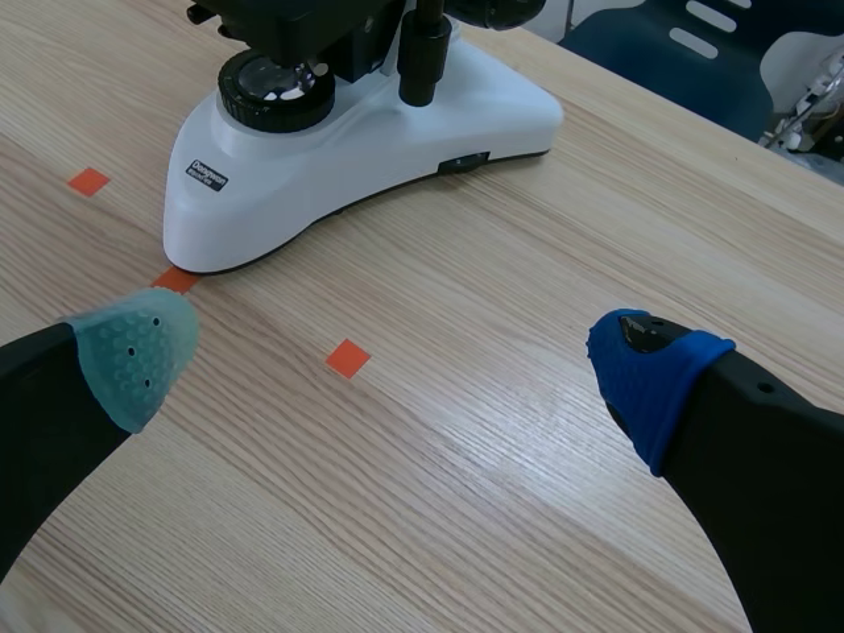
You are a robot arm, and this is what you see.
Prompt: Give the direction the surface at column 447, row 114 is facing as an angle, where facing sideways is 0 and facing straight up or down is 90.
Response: 64°

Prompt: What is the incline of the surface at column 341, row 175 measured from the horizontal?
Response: 87°

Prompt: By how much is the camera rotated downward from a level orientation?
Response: 60°

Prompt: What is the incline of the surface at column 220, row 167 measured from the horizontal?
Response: 20°

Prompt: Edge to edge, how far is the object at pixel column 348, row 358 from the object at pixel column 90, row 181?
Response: 7.8 inches

